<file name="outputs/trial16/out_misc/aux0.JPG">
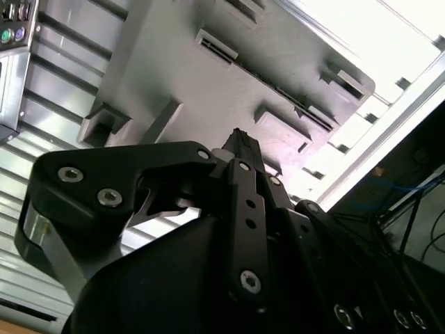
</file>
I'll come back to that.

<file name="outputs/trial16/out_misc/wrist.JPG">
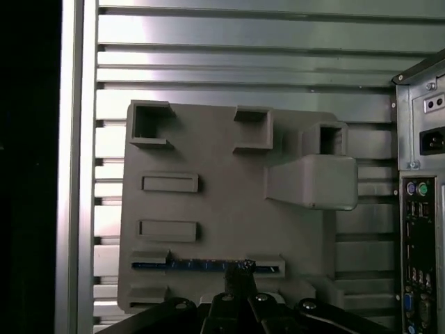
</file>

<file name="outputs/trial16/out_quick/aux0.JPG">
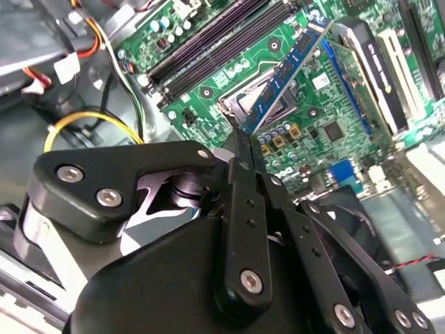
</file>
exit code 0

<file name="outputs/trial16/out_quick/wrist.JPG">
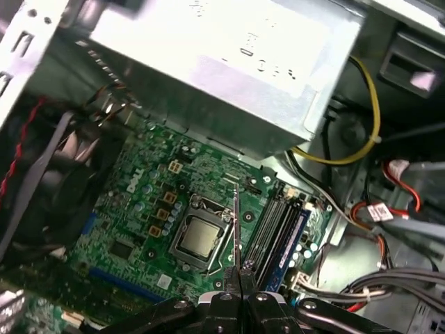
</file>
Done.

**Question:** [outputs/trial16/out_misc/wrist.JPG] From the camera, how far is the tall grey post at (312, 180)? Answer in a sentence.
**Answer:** It's roughly 14.2 cm from the lens.

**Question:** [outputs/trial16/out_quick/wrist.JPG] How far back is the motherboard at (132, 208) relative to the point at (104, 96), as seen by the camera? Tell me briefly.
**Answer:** Just about 5.4 cm.

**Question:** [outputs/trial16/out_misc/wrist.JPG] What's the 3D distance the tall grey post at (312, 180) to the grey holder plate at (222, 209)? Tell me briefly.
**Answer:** Estimated: 14.5 cm.

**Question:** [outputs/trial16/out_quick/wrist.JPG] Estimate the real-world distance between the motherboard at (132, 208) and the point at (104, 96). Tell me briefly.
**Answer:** 11.4 cm or so.

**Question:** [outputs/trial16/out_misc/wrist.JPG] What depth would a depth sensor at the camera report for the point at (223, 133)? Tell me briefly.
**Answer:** About 27.8 cm from the camera.

